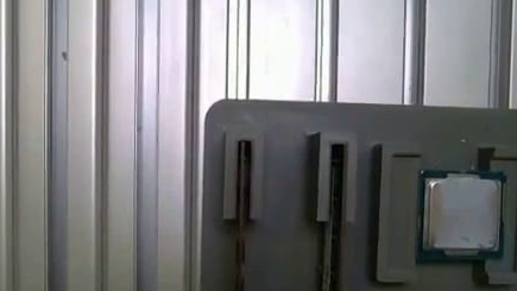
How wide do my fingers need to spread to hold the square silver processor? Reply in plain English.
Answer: Roughly 3.2 centimetres.
